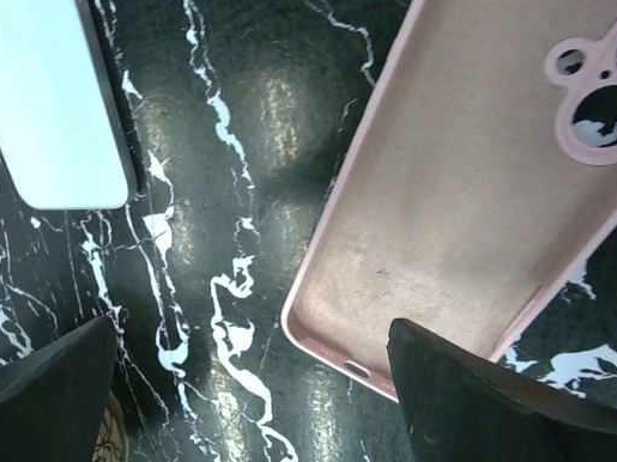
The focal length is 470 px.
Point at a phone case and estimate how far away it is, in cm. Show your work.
Pixel: (487, 176)
Opposite edges: (361, 124), (612, 228)
Size in the image = √((612 - 361)² + (228 - 124)²) = 272 px
Physical size ≈ 7.6 cm
Depth = focal length × physical size / size in the image = 470 × 7.6 / 272 = 13.1 cm
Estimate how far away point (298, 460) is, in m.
0.247
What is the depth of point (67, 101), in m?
0.191
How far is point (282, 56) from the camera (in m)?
0.155
